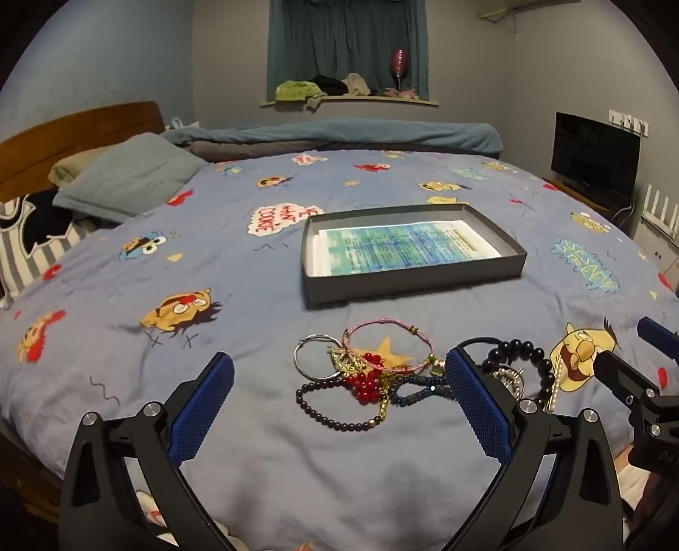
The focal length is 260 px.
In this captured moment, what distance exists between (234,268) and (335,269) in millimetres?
152

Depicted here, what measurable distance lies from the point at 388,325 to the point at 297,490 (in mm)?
177

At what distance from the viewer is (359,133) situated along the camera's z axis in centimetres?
113.6

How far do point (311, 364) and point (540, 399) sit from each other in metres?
0.221

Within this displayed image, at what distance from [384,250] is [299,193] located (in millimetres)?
342

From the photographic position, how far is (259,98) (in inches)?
73.17

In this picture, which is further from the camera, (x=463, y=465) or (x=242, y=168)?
(x=242, y=168)

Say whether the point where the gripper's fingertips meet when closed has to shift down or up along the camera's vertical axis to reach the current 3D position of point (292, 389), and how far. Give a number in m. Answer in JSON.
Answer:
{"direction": "down", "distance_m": 0.059}

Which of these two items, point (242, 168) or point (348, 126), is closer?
point (242, 168)

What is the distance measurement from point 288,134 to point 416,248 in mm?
1043

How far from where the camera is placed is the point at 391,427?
183 mm

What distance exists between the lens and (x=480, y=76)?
168.4 centimetres

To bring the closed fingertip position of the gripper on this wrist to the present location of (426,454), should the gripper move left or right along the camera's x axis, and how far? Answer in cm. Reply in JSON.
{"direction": "right", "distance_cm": 6.7}

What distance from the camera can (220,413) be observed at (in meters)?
0.186

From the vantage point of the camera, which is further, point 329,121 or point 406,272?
point 329,121

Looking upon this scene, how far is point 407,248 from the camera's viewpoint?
38.6 cm

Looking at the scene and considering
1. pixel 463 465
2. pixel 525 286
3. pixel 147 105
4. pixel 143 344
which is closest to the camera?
pixel 463 465

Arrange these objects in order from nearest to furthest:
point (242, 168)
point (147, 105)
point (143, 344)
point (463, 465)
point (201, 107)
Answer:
point (463, 465) → point (143, 344) → point (242, 168) → point (147, 105) → point (201, 107)

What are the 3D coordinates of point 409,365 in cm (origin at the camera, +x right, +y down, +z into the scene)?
(6.4, 7.8, 22.4)

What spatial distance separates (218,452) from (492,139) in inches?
61.64

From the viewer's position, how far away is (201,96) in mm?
1746

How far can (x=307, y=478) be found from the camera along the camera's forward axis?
150 millimetres

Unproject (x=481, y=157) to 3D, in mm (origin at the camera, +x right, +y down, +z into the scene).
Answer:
(721, -622, 1080)

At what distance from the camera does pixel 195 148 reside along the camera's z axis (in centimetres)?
106.5

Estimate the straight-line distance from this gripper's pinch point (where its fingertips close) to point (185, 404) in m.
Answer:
0.081

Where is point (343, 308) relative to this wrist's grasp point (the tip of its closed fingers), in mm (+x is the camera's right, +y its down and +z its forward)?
(4, -3, 156)

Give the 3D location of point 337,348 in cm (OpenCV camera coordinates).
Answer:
(-0.2, 6.4, 23.7)
